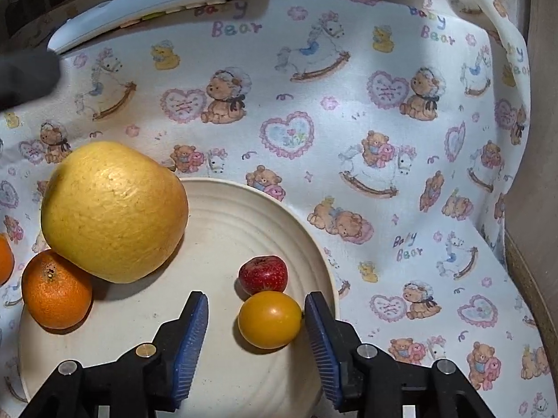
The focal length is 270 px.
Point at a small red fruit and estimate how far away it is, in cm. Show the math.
Location: (262, 274)
Edges: (238, 277), (287, 272)
Size in pixels = √((287 - 238)² + (277 - 272)²) = 49 px
Physical size ≈ 2.6 cm
Depth = focal length × physical size / size in pixels = 270 × 2.6 / 49 = 14.3 cm
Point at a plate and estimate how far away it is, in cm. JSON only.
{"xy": [250, 401], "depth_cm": 11.2}
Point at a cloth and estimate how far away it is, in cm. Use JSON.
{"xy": [391, 149], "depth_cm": 16.1}
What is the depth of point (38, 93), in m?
0.061
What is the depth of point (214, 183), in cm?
18.7
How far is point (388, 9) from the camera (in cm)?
11.2
